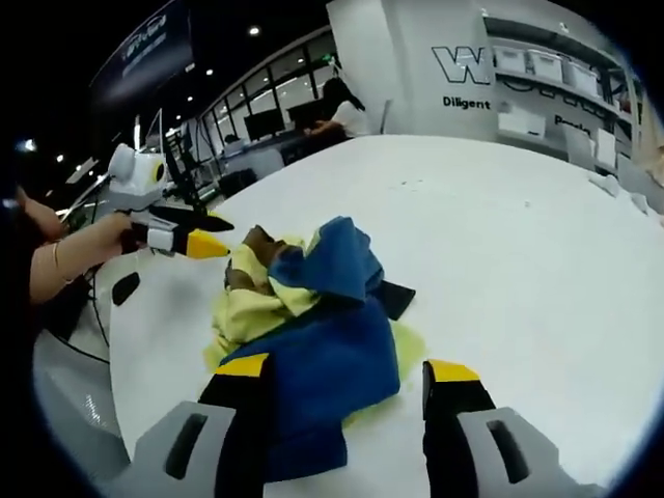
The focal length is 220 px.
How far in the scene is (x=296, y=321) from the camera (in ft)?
0.430

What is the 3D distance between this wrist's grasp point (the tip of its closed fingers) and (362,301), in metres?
0.031

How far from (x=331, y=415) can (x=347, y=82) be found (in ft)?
8.933

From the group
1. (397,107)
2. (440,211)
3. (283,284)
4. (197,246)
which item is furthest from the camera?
(397,107)

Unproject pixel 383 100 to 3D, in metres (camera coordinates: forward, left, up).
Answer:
(1.834, -0.411, 1.682)

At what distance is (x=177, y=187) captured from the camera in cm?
52.5

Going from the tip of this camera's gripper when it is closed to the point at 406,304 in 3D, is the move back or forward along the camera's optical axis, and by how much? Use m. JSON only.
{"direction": "forward", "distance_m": 0.047}

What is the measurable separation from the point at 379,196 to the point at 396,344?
10.68 inches

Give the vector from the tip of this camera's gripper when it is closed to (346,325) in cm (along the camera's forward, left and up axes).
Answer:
(0.2, 1.0, 1.5)

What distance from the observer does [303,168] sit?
2.075ft

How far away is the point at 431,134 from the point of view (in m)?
2.074

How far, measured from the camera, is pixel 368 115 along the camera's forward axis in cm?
201.9

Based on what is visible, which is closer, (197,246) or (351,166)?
(197,246)

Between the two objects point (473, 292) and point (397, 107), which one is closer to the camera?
point (473, 292)

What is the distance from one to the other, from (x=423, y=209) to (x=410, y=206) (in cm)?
2.1

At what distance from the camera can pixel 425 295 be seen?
0.183 meters

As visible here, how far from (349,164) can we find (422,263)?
1.447ft

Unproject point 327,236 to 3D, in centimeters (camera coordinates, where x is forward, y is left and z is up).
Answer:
(14.7, 1.1, 1.6)

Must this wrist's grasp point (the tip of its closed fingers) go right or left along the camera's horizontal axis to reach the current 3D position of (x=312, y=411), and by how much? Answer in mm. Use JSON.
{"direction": "left", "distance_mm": 28}

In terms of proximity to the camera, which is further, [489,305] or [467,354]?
[489,305]

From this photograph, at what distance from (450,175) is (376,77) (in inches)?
86.05

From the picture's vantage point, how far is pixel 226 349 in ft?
0.460

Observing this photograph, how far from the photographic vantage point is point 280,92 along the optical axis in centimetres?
311.0

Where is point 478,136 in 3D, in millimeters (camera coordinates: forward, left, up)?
(1758, -1449, 1331)

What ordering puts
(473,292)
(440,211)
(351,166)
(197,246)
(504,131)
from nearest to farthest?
(473,292)
(197,246)
(440,211)
(351,166)
(504,131)

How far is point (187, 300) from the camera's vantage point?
24.5 cm

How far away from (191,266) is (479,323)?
413 mm
